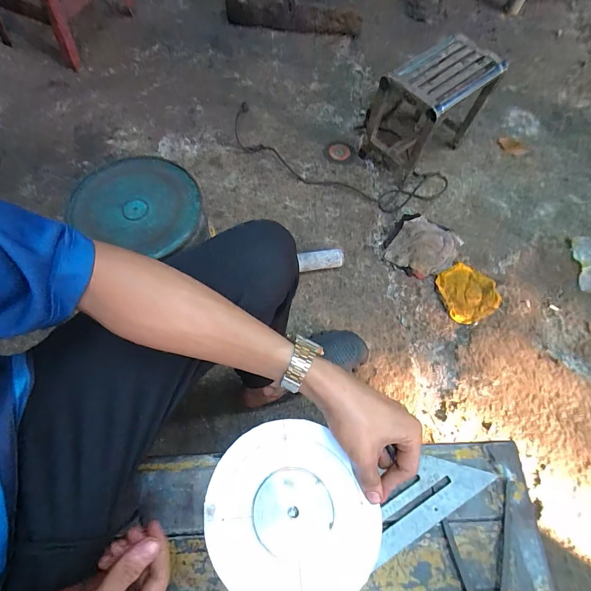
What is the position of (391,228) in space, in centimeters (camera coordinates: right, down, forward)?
(28.3, -19.5, 106.1)

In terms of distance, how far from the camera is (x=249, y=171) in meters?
1.080

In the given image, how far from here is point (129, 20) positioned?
1271mm

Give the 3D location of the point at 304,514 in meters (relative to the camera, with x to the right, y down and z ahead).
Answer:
(0.007, 0.205, 0.294)

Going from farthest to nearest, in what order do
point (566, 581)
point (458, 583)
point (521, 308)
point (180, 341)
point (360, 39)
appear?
point (360, 39) → point (521, 308) → point (566, 581) → point (458, 583) → point (180, 341)

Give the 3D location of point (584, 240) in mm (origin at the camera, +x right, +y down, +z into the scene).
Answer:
(874, -157, 1117)

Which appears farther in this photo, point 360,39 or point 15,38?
point 360,39

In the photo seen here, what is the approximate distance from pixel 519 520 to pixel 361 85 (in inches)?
55.55

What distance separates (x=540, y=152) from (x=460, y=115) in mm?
355

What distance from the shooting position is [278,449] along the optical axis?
316 millimetres

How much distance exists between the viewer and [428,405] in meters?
0.839

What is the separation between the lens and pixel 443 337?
0.925 metres

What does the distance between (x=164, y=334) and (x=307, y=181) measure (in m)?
0.903

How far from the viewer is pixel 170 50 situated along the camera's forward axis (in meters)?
1.262

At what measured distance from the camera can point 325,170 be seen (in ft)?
3.728

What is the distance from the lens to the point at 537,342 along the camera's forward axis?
0.952m

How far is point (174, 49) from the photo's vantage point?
4.138ft

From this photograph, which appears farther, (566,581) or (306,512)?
(566,581)

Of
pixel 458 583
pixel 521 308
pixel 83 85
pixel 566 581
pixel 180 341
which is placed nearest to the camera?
pixel 180 341

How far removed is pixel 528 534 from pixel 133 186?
32.81 inches

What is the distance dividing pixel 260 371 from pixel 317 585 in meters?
0.193

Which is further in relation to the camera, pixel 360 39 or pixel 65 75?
pixel 360 39

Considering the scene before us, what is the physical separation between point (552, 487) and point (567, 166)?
1052 millimetres
